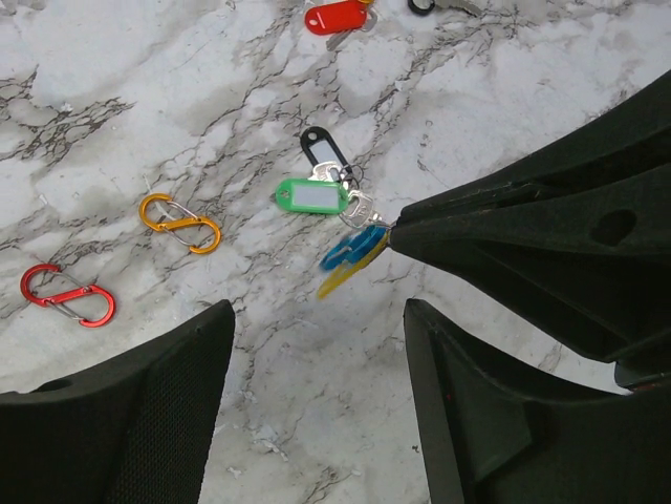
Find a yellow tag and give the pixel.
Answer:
(341,277)

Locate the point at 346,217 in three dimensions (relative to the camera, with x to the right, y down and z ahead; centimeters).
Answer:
(0.5, -2.7, 28.0)

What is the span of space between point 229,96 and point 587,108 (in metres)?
0.30

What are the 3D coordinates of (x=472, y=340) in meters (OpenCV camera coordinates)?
(0.033, 0.021, 0.102)

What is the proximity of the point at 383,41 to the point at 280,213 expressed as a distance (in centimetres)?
16.2

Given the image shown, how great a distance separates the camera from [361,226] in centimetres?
28.2

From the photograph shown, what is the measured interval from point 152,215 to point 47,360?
0.10 metres

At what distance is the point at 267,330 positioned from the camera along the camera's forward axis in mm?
255

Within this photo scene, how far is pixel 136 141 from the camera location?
0.839 ft

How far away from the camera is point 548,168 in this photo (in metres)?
0.11

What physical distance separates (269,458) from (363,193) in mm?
179

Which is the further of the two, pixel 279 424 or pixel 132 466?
pixel 279 424

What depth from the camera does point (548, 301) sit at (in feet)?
0.44

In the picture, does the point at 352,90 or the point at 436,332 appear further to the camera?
the point at 352,90

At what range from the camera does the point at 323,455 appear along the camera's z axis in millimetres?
250

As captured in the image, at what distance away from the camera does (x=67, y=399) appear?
0.06 m

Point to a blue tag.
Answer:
[353, 245]

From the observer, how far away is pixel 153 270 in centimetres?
24.5

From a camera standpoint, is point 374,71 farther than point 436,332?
Yes
